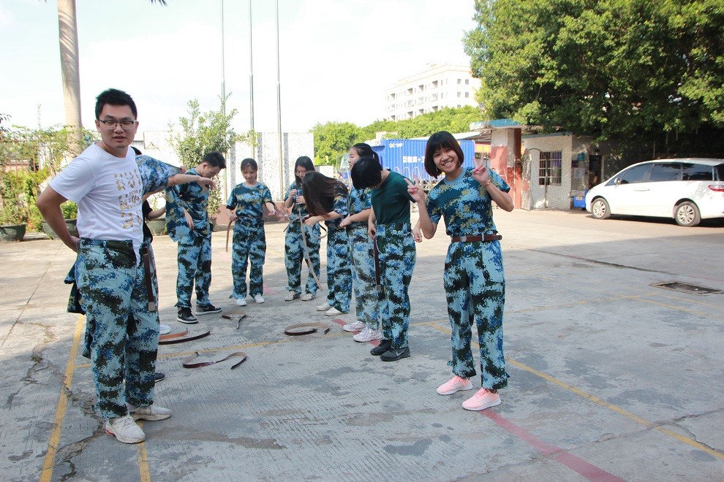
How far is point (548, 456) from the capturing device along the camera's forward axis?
3068 millimetres

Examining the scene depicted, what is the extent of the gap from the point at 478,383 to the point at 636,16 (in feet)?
42.8

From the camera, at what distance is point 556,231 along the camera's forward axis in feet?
46.2

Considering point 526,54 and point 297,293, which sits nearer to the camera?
point 297,293

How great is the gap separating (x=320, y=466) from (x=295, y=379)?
1.36 meters

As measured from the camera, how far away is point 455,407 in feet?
12.3

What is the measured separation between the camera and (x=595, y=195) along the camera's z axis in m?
17.1

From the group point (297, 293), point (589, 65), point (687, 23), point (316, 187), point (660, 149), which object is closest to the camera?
point (316, 187)

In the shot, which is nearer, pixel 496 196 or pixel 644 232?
pixel 496 196

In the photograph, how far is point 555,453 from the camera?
3.09m

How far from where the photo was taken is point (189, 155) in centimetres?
1780

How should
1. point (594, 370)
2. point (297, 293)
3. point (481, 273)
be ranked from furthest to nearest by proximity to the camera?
point (297, 293), point (594, 370), point (481, 273)

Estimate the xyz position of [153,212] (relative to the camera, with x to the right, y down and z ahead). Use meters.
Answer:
(-1.78, -0.24, 5.00)

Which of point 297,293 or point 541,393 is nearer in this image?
point 541,393

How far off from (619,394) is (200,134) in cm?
1589

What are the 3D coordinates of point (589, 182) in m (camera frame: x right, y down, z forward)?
(8.04, -2.05, 20.59)

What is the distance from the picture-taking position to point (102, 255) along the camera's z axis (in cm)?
315

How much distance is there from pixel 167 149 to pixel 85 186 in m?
19.5

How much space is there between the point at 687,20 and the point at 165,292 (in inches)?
492

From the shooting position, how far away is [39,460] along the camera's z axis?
312cm

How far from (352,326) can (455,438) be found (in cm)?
244

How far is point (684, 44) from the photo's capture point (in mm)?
14297

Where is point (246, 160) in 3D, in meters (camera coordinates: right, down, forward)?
(-1.35, -0.94, 6.80)
